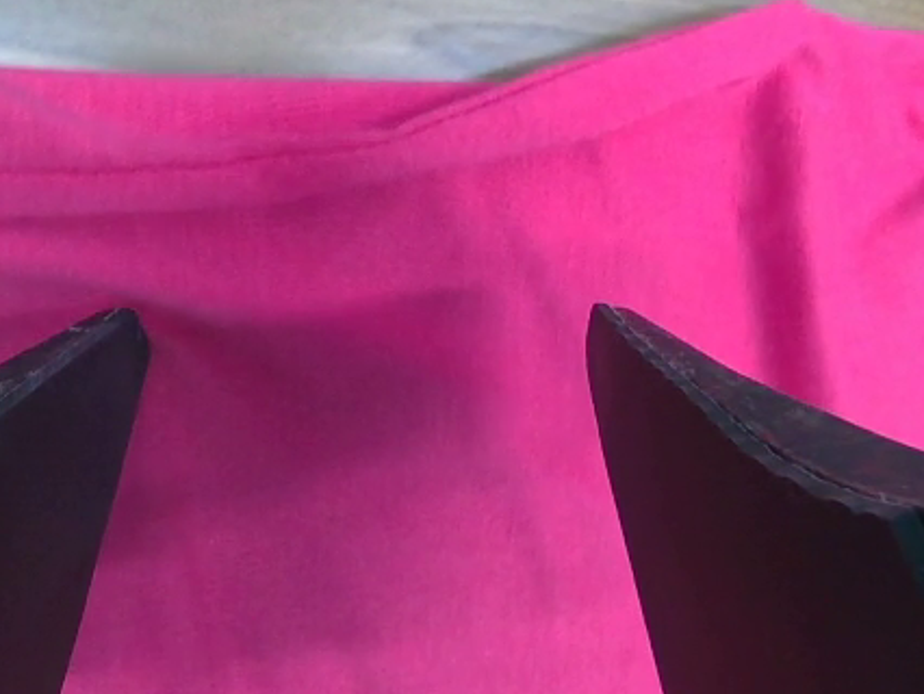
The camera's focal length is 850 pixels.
Input: How distant is the cloth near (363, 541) from the gripper fingertips? Reply in plain English.
Output: About 4.7 cm from the cloth.
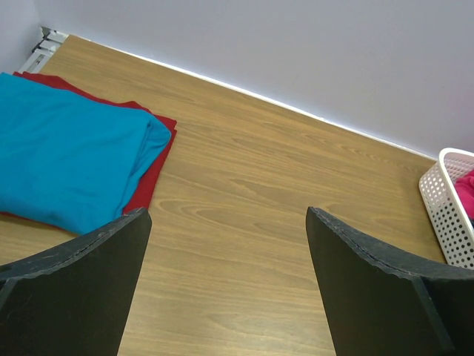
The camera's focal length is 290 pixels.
Input: How distant is the cloth near (76, 153) from the gripper fingertips? Reply in plain English.
Output: About 33.1 cm from the cloth near (76, 153).
